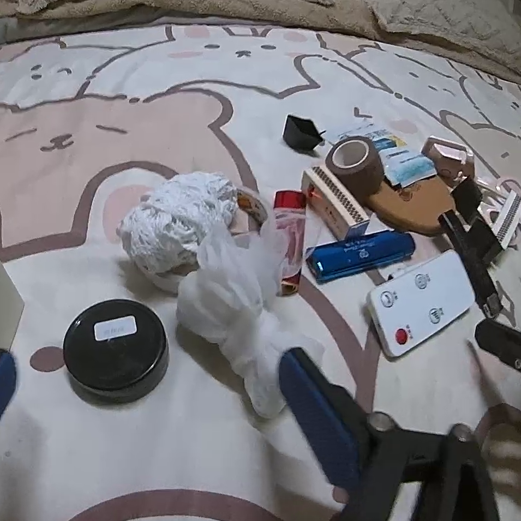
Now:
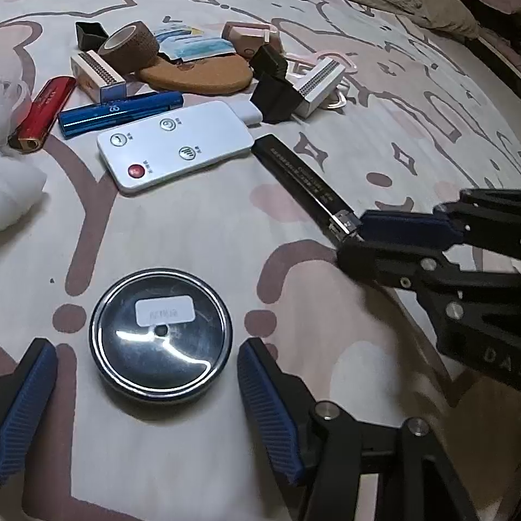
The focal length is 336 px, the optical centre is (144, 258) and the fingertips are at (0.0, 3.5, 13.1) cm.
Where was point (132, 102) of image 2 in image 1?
[374, 244]
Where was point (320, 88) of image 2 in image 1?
[511, 231]
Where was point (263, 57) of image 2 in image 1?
[467, 190]
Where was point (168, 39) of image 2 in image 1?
[383, 154]
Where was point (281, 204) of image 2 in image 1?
[488, 367]
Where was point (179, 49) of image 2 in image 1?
[397, 171]
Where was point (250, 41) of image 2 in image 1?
[448, 162]
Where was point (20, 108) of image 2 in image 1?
[285, 253]
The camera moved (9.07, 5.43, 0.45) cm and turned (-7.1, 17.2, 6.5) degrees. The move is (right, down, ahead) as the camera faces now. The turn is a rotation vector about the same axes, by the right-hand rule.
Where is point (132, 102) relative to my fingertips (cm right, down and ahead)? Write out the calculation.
In image 1: (374, 244)
Lens distortion: too large to triangulate
Estimated depth ≈ 19.4 cm
Right of the camera ≈ -0.8 cm
Down from the camera ≈ -9.7 cm
Offset = (right, down, depth) - fingertips = (-0.8, -9.7, 19.4) - (0.0, 3.5, 13.1) = (-0.8, -13.2, 6.3) cm
Between the fingers? no
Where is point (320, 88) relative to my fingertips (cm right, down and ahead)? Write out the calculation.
In image 1: (511, 231)
Lens distortion: too large to triangulate
Estimated depth ≈ 19.6 cm
Right of the camera ≈ 12.8 cm
Down from the camera ≈ -12.3 cm
Offset = (right, down, depth) - fingertips = (12.8, -12.3, 19.6) - (0.0, 3.5, 13.1) = (12.8, -15.8, 6.5) cm
Between the fingers? no
